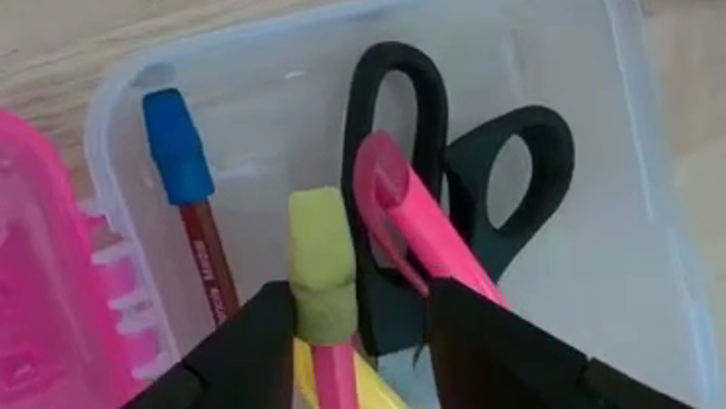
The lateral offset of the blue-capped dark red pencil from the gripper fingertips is 1.4 inches to the left.
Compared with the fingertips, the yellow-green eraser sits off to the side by 0.2 inches to the left.
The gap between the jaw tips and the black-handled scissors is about 2.7 inches.
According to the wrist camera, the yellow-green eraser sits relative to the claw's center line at 0.1 inches up.
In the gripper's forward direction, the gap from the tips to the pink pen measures 1.6 inches.
